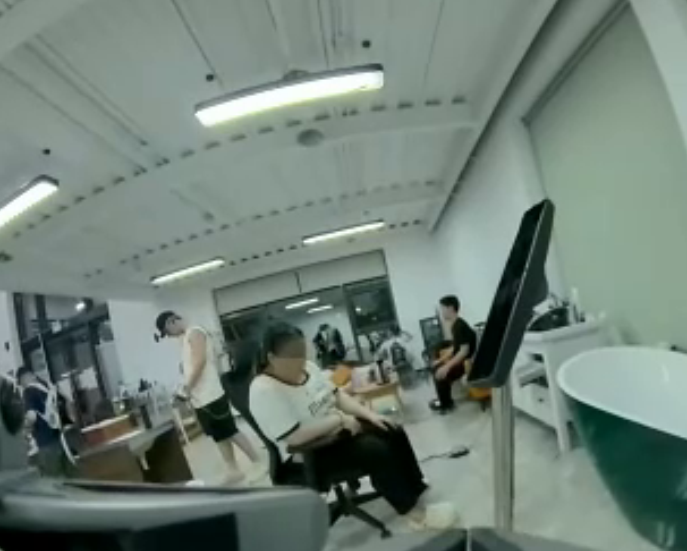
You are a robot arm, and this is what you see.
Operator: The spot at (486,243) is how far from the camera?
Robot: around 3647 mm
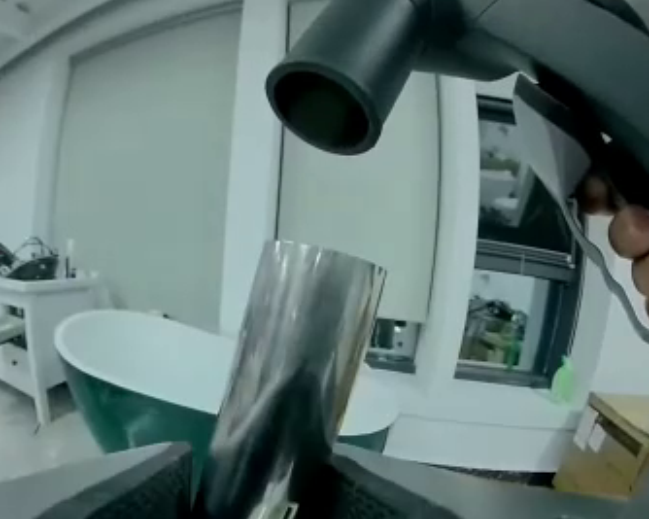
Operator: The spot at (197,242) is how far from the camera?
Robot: around 1514 mm
